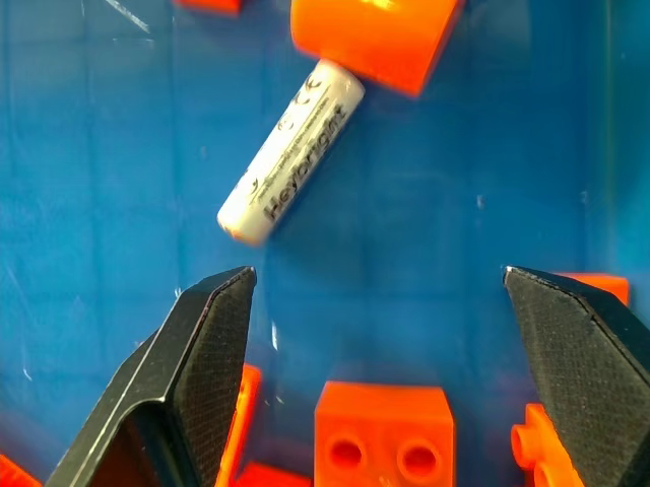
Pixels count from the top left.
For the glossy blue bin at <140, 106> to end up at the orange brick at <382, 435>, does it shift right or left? right
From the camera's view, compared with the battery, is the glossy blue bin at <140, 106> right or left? left
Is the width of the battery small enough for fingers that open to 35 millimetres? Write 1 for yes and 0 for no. 1
